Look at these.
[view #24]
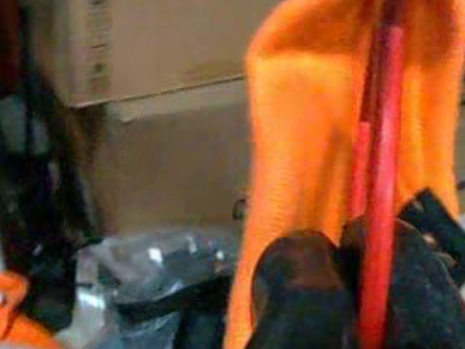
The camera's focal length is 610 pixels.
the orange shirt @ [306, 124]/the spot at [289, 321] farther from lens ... the orange shirt @ [306, 124]
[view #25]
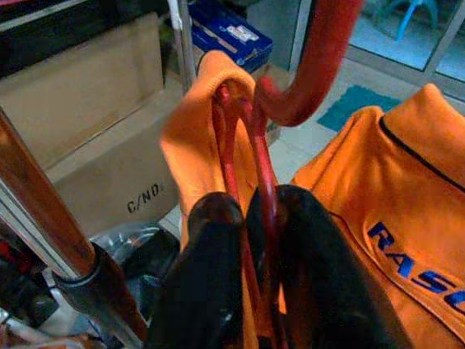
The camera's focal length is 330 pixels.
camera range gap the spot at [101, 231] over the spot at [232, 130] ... 28 in
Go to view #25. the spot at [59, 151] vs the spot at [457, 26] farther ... the spot at [457, 26]
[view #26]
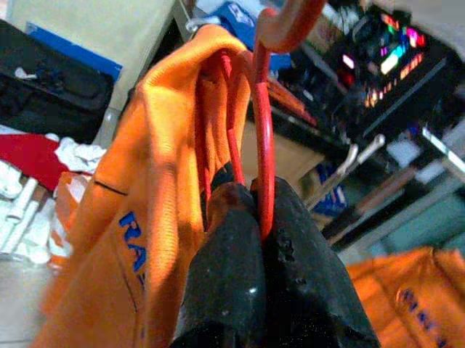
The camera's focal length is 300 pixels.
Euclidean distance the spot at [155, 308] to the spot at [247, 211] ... 2 in
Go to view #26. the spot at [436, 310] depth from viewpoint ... 21 in
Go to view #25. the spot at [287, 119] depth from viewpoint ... 3 in
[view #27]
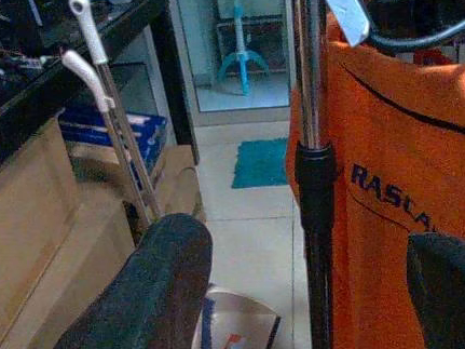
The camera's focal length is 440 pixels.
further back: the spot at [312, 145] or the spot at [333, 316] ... the spot at [333, 316]
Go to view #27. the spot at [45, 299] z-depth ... 29 in
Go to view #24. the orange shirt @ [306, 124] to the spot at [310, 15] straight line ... 1 in
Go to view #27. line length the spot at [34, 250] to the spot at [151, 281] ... 30 in
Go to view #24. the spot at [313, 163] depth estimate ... 5 in
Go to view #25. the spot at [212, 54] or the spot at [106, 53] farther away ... the spot at [106, 53]
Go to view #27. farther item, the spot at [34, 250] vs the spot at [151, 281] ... the spot at [34, 250]
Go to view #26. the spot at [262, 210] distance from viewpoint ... 3 in
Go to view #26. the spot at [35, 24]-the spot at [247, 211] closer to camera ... the spot at [247, 211]
